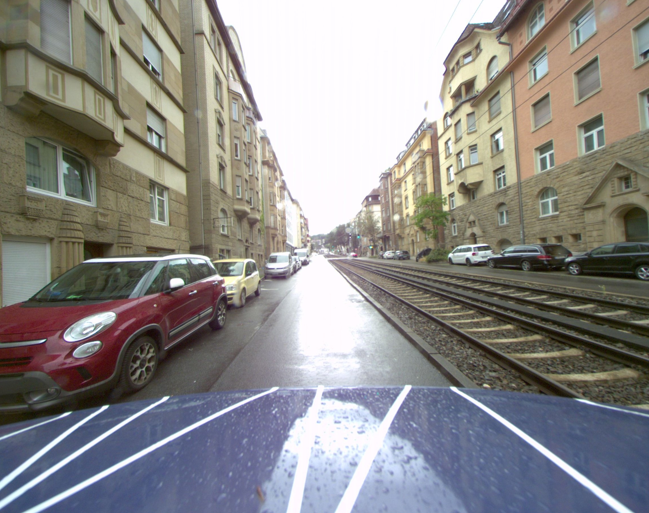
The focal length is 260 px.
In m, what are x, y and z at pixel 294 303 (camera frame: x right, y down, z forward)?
(-1.07, 1.63, 9.00)

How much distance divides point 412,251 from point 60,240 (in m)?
45.0

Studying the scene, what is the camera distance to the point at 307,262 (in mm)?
37191

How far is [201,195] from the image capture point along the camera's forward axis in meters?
16.3

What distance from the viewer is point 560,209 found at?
1742 centimetres

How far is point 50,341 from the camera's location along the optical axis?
248 centimetres

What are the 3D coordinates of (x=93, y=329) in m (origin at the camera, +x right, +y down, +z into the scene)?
(-2.46, 0.77, 2.72)

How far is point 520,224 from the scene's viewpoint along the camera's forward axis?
2106 cm

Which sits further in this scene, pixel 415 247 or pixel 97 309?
pixel 415 247

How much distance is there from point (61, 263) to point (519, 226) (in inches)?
1064

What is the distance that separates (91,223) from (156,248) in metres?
3.07

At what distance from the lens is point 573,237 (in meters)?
16.9

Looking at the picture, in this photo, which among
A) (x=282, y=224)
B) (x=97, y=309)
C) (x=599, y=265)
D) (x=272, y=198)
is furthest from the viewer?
(x=282, y=224)

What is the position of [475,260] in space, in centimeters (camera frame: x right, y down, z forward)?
(1121, 28, 1939)

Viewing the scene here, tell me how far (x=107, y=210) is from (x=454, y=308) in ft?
36.9

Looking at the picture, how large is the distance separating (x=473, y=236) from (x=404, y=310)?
81.0ft

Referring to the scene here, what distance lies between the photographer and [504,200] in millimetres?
22640

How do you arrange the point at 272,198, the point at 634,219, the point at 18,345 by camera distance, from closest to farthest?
the point at 18,345 < the point at 634,219 < the point at 272,198

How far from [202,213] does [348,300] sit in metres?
11.9

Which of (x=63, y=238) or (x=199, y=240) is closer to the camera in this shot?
(x=63, y=238)

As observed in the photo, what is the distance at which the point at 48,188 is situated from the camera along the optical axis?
277 inches

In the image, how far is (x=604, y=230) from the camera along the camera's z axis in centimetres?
1471

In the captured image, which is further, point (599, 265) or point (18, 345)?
point (599, 265)
